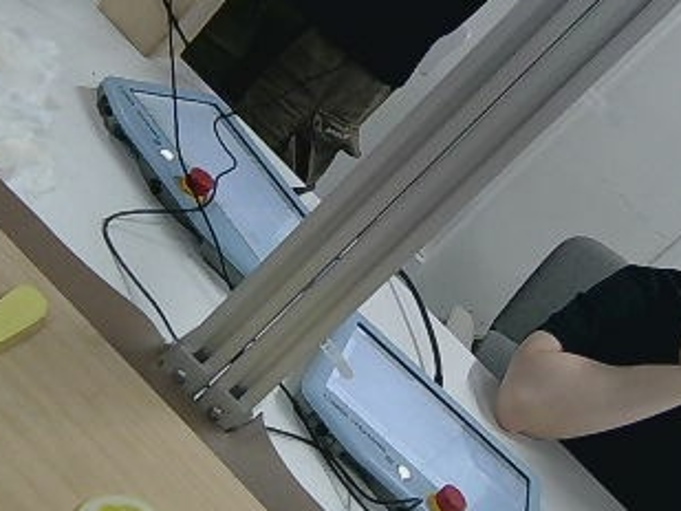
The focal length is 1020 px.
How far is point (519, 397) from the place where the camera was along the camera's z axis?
49.29 inches

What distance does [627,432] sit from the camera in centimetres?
134.0

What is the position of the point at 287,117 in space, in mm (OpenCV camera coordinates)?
(-86, -225, 1663)

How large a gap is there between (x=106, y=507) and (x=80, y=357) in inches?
4.06

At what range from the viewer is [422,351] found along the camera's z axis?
48.52 inches

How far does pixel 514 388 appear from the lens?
1259 millimetres

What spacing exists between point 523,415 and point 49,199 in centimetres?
63.5

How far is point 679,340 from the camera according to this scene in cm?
125.4

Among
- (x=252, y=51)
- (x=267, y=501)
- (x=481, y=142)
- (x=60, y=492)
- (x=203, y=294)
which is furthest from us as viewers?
(x=252, y=51)

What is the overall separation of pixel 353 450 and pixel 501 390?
39.9cm

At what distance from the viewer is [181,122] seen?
3.785ft

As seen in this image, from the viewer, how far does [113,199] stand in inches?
38.90

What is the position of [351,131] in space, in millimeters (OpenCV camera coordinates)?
(19, -214, 1740)

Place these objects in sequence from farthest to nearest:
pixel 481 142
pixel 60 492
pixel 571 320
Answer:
pixel 571 320
pixel 481 142
pixel 60 492

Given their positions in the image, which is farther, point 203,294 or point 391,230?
point 203,294

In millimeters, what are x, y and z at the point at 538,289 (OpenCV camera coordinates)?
(355, 61, 1812)

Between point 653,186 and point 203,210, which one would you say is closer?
point 203,210

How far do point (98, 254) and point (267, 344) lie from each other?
0.321 meters

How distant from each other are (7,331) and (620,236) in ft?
6.967

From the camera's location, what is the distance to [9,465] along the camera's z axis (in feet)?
1.641

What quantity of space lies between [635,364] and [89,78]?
738 mm

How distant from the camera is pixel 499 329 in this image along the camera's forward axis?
185.3 centimetres

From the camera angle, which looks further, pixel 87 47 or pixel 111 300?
pixel 87 47
